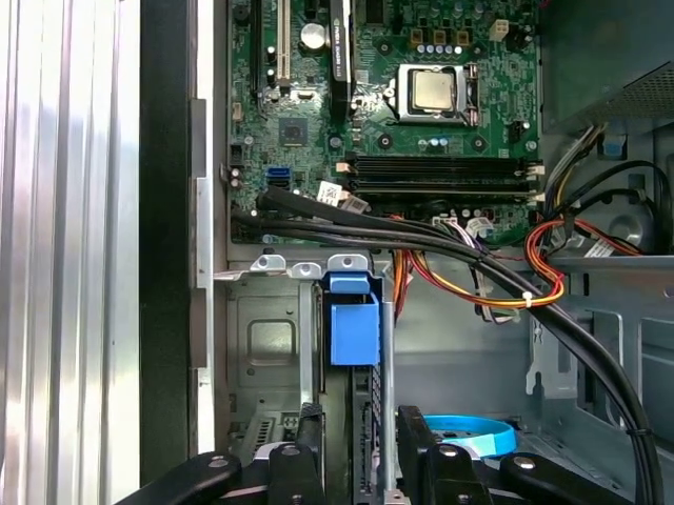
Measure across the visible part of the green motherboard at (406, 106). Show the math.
Physical size ≈ 24.6 cm
Edges: (230, 106), (537, 106)
Apparent size = 537 - 230 = 307 px
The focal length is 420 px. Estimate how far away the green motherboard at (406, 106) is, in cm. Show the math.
Distance from the camera = focal length * physical size / apparent size = 420 * 24.6 / 307 = 33.7 cm
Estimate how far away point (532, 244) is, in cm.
30.5
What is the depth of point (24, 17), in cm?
32.7
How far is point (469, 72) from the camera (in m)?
0.330
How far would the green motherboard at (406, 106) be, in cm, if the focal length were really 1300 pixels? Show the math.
Distance from the camera = focal length * physical size / apparent size = 1300 * 24.6 / 307 = 104.2 cm
